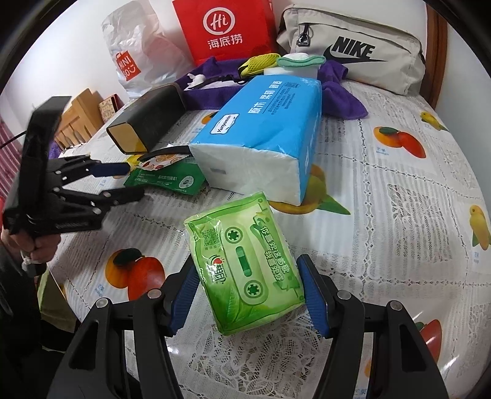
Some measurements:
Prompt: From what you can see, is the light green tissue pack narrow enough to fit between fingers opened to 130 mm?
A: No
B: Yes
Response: B

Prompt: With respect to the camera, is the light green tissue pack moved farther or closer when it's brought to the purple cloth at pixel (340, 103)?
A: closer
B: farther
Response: B

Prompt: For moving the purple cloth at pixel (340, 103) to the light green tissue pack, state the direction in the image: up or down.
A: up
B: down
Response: B

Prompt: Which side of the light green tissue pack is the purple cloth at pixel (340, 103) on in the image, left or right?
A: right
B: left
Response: A

